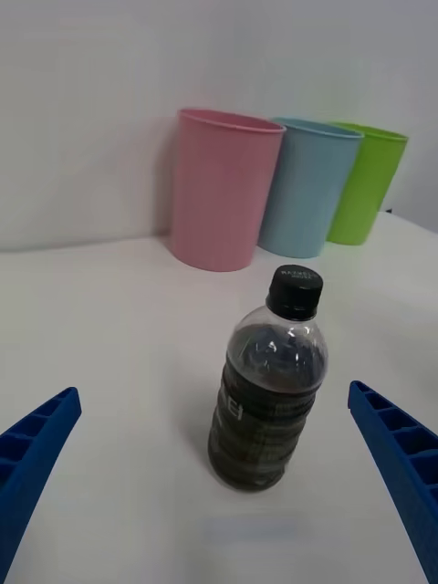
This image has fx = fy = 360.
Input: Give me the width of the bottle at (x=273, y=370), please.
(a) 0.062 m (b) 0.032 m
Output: (a)
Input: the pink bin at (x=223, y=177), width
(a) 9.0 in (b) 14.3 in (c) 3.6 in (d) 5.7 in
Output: (d)
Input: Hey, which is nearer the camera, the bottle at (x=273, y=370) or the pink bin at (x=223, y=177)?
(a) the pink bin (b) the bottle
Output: (b)
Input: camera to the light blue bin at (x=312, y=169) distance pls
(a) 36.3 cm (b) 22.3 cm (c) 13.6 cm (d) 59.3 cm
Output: (d)
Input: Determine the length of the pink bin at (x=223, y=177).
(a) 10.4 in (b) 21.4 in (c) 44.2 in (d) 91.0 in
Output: (a)
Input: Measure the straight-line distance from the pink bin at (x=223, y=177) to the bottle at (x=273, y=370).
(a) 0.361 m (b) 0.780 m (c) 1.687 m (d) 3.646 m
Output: (a)
